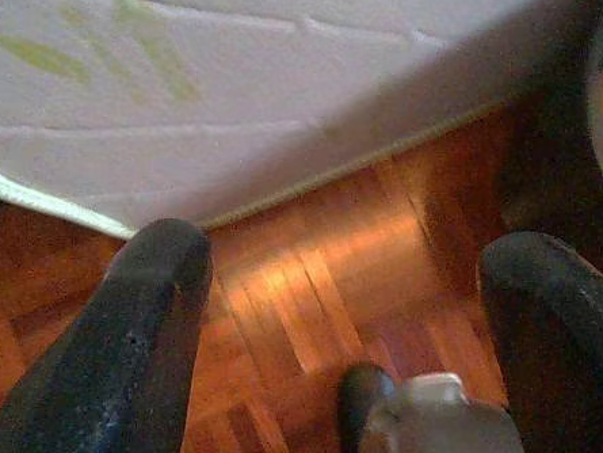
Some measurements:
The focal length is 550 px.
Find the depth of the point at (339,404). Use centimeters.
59.1 cm
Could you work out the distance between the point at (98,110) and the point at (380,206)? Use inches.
15.8 in
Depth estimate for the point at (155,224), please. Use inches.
3.9 in
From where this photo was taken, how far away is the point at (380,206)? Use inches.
25.0 in
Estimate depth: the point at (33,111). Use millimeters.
268 mm
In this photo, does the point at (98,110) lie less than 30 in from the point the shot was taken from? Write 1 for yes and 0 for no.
1
